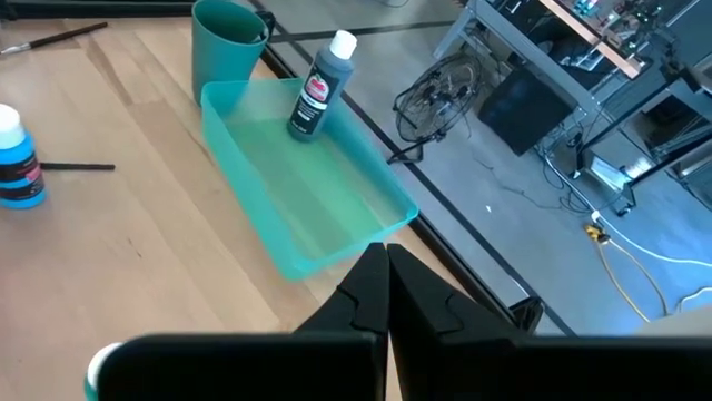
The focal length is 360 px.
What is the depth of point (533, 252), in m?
2.074
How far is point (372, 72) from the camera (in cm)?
243.2
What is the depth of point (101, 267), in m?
0.324
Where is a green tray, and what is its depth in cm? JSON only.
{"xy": [335, 212], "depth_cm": 48.5}
